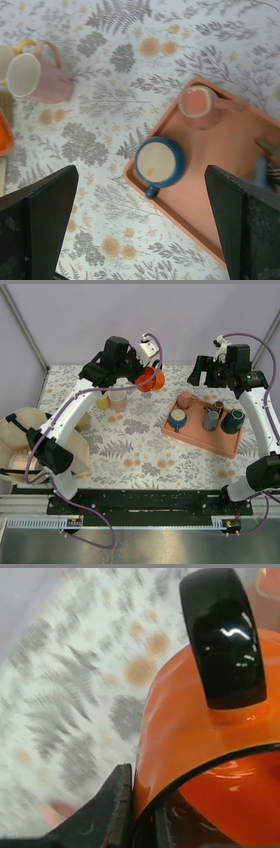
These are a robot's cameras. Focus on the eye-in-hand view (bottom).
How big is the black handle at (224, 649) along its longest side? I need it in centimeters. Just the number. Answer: 3.6
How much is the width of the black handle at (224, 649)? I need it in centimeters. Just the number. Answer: 1.5
